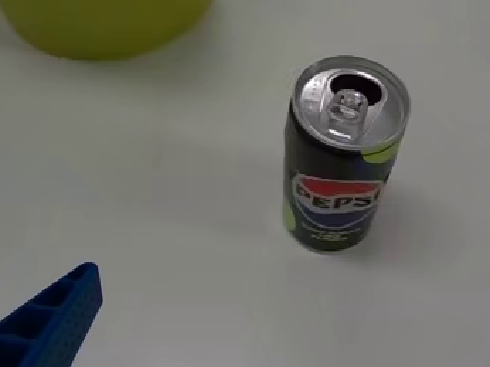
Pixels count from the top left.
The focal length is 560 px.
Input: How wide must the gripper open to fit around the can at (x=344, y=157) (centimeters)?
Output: about 4.9 cm
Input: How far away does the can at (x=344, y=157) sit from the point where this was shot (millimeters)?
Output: about 230 mm
